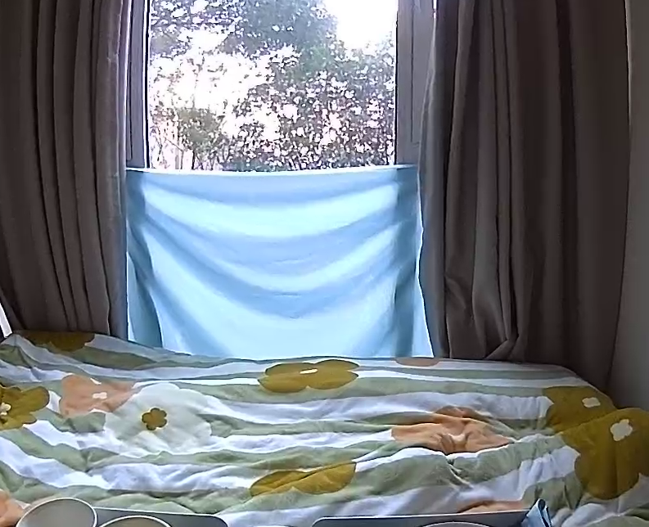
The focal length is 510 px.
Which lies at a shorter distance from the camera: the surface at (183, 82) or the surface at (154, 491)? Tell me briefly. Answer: Pretty sure it's the surface at (154, 491).
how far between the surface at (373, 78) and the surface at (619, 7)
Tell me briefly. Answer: Roughly 2.8 ft in a straight line.
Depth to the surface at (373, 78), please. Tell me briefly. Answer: Estimated at 5.3 ft.
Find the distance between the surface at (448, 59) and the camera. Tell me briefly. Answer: Depth: 4.6 ft.
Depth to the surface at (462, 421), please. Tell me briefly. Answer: Close to 3.6 ft.
